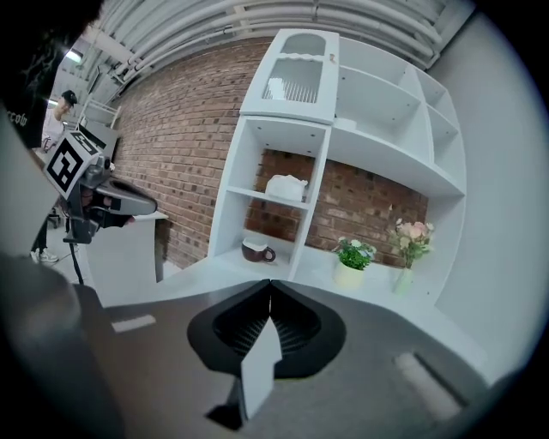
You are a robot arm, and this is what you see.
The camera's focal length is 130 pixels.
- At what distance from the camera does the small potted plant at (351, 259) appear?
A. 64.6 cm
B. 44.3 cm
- B
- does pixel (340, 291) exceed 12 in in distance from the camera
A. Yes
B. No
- A
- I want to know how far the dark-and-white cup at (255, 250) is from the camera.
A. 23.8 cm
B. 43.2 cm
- B
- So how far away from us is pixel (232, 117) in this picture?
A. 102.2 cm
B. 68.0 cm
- B
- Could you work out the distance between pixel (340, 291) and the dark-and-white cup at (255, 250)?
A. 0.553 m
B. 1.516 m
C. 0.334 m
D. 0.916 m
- C
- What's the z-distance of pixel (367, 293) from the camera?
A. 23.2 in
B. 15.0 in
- B
